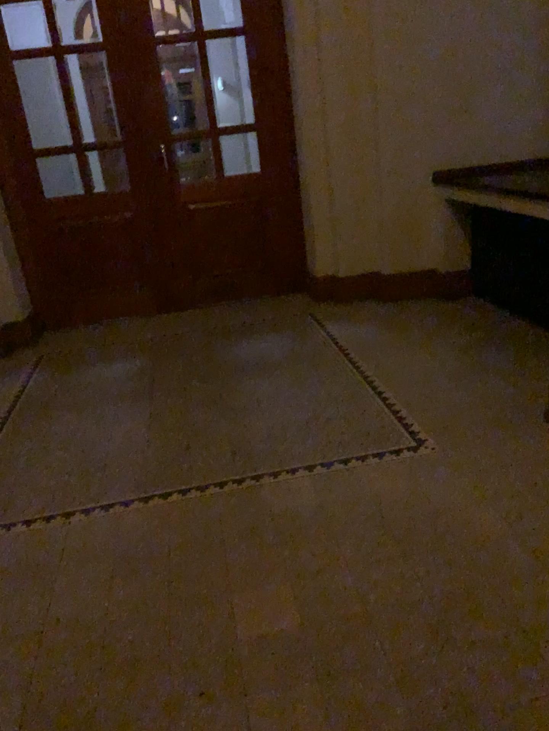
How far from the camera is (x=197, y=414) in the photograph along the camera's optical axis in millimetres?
3322

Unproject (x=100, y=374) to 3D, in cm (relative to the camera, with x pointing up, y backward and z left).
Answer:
(-11, -408, 116)

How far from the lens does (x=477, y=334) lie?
13.2 ft

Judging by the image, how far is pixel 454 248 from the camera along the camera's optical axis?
4695 mm

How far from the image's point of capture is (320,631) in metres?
1.81

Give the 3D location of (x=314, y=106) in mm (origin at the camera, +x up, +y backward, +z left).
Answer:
(1882, -4547, -309)

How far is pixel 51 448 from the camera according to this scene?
311 centimetres

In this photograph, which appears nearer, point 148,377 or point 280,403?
point 280,403

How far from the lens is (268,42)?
474 cm

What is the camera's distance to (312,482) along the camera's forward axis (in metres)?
2.57

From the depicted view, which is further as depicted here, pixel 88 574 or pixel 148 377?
pixel 148 377

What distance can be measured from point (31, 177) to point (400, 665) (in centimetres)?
457

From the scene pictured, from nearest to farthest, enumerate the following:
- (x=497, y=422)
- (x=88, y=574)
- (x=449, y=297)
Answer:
(x=88, y=574) → (x=497, y=422) → (x=449, y=297)

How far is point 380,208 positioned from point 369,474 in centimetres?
276

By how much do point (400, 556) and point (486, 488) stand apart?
1.76 feet

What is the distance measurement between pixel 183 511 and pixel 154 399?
3.94 feet

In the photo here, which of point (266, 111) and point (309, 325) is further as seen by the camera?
point (266, 111)

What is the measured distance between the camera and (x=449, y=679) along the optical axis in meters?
1.61

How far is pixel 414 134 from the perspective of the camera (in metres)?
4.50

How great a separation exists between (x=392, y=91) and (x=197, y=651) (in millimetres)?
3977

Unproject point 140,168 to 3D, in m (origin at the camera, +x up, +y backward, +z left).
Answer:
(1.54, -4.97, 1.08)

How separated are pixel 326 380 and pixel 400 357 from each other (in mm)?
539

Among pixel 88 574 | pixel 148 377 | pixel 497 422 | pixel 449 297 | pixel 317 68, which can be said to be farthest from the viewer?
pixel 449 297
